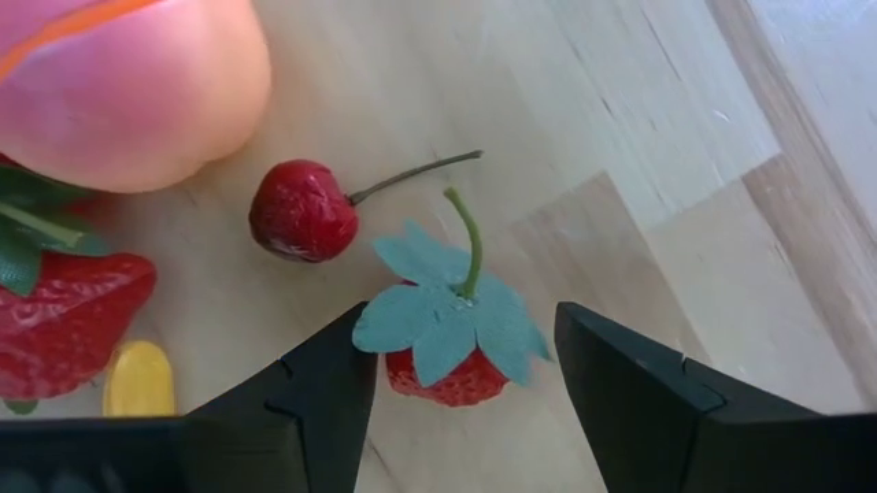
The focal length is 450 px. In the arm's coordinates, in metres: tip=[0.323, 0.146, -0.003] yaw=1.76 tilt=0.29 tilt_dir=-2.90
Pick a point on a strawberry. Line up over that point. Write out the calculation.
Strawberry: at (441, 369)
Going straight down, the gripper lands at: (478, 320)
Error right in the picture ≈ -0.009 m
Error up in the picture ≈ -0.008 m
Picture right, in the arm's axes = (cos(yaw), sin(yaw)) = (cos(1.76), sin(1.76)) = (-0.188, 0.982)
Picture up, in the arm's axes = (-sin(yaw), cos(yaw)) = (-0.982, -0.188)
Move = error right · picture right + error up · picture up = -0.009 · (-0.188, 0.982) + (-0.008) · (-0.982, -0.188) = (0.010, -0.007) m
New position = tip + move = (0.323, 0.146) + (0.010, -0.007) = (0.333, 0.139) m
Distance to move = √(0.010² + (-0.007)²) = 0.012 m
Lined up before moving (within 0.02 m)? 0.012 < 0.02, so yes
